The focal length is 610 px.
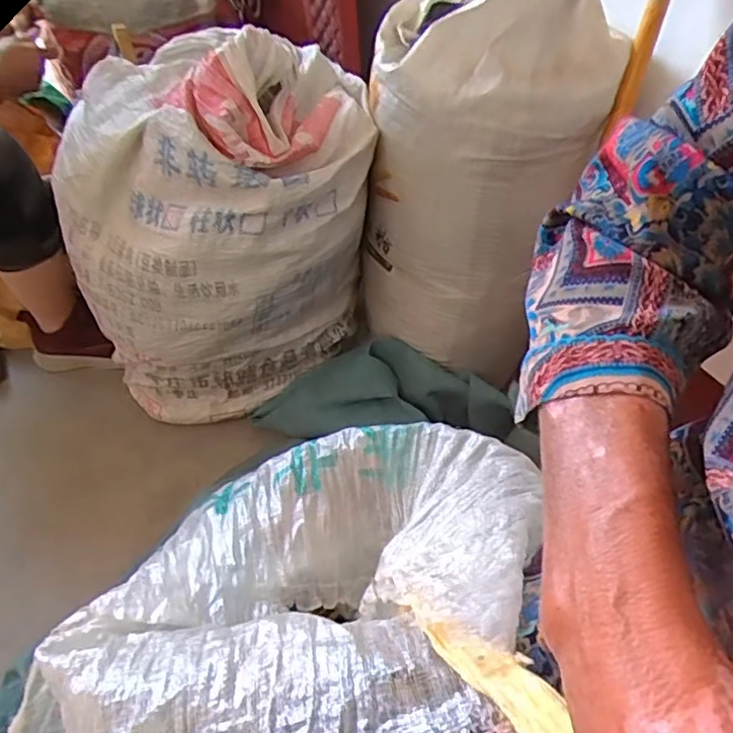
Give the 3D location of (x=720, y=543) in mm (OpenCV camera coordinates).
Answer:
(166, 83, 288)

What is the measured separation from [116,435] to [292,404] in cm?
30.9

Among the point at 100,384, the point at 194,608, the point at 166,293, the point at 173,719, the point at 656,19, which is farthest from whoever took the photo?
the point at 100,384

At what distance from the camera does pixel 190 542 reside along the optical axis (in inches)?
20.41

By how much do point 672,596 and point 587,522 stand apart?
0.119 ft

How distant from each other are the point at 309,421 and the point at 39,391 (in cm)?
54.8

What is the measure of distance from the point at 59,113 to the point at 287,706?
124.0cm

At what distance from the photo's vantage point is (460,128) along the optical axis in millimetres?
670

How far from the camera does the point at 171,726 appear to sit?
0.30 metres

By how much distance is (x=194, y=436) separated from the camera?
40.28 inches

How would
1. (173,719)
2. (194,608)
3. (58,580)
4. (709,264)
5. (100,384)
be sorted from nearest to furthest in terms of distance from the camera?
1. (709,264)
2. (173,719)
3. (194,608)
4. (58,580)
5. (100,384)

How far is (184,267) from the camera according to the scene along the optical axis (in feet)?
2.31

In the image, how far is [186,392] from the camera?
984 mm

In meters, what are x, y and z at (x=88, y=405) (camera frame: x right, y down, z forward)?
(-0.485, 0.068, 1.071)

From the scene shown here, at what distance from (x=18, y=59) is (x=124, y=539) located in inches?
32.70

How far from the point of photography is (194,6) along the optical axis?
48.47 inches

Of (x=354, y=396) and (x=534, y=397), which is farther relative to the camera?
(x=354, y=396)

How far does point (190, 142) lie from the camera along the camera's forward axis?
66.0 centimetres

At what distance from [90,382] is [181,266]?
0.54 meters

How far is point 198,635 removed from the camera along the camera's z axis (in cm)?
35.2

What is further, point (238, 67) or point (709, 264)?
point (238, 67)

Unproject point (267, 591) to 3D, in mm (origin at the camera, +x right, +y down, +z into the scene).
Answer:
(-79, 181, 492)

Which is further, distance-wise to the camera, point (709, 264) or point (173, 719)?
point (173, 719)
